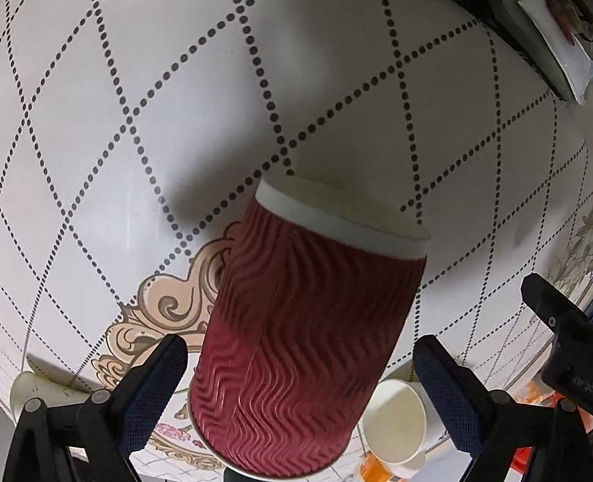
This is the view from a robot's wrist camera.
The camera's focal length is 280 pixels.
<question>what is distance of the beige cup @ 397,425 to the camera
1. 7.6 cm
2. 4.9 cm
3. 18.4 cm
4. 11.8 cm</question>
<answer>3</answer>
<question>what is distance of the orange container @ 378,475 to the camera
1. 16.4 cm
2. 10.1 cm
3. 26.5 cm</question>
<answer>3</answer>
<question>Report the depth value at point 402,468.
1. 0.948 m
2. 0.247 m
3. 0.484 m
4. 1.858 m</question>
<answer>2</answer>
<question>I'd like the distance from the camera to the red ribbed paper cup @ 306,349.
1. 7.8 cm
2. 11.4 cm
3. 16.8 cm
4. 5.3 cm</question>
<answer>1</answer>
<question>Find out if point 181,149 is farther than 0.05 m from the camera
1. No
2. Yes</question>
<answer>2</answer>
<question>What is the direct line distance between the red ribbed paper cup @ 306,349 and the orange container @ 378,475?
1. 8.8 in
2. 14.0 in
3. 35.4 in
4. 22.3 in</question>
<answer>2</answer>
